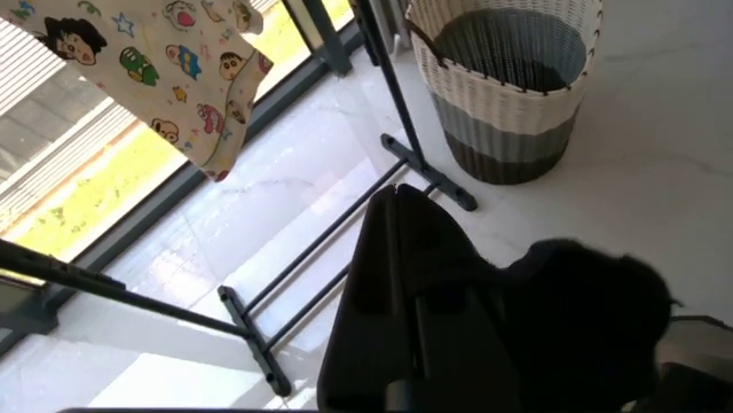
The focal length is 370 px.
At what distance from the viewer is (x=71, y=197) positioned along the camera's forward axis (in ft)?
3.915

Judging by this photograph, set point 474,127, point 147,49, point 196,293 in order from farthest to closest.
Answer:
point 196,293
point 474,127
point 147,49

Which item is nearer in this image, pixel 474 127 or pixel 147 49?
pixel 147 49

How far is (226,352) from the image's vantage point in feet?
3.463

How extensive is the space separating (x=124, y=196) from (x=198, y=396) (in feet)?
2.359

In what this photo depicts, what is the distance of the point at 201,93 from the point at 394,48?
3.185 ft

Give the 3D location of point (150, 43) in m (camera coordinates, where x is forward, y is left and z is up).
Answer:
(0.536, 0.308, 0.237)

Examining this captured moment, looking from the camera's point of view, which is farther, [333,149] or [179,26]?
[333,149]

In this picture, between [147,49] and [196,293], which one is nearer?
[147,49]

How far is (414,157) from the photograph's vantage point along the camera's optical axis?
1129 mm

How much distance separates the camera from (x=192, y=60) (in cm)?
59.4

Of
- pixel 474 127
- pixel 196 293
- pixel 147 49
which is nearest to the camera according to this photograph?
pixel 147 49

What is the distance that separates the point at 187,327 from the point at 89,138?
25.73 inches

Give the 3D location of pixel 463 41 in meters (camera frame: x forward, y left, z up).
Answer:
(1.027, -0.273, 0.456)

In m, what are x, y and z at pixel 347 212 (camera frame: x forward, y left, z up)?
(1.131, 0.049, -0.015)

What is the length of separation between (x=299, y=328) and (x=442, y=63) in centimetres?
75.5

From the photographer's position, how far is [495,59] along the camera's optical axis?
107.6 centimetres

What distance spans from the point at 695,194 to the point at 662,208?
78 mm

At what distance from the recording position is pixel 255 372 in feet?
3.303

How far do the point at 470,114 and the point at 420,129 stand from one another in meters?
0.398

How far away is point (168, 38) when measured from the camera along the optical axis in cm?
56.3

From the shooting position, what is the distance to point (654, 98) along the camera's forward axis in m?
1.007

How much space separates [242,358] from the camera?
103.5 centimetres
